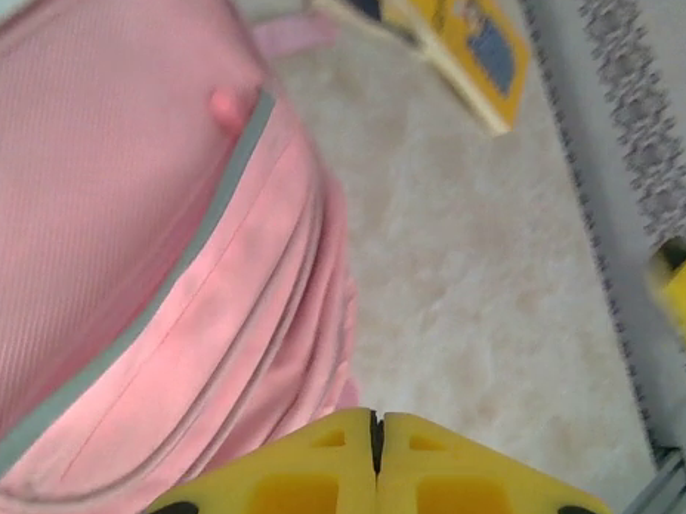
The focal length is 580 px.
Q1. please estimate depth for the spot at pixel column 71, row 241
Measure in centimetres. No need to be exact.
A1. About 22 cm.

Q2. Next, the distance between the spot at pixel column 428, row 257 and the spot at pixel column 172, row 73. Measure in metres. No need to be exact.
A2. 0.30 m or so.

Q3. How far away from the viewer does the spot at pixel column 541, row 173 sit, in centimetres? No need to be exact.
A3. Close to 66 cm.

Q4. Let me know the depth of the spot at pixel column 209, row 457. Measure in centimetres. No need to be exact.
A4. Close to 27 cm.

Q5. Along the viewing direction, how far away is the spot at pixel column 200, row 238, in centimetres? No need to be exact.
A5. Somewhere near 25 cm.

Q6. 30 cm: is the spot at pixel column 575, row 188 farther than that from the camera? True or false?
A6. True

